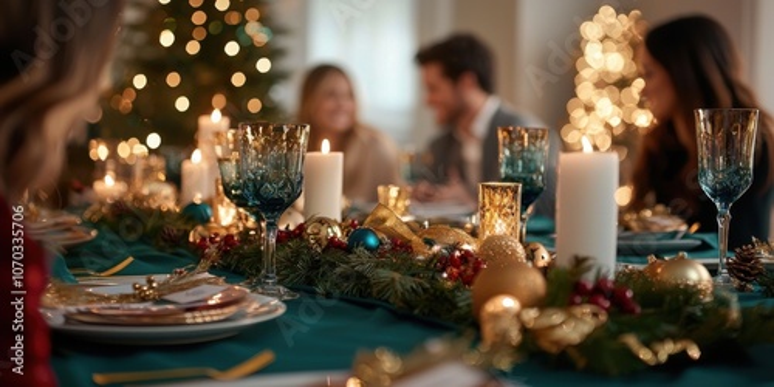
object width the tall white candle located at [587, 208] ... 7 centimetres
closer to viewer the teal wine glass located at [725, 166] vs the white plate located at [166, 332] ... the white plate
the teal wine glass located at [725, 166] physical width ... 7 centimetres
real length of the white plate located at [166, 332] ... 24 centimetres
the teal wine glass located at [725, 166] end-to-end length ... 23 centimetres
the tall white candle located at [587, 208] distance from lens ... 174 centimetres
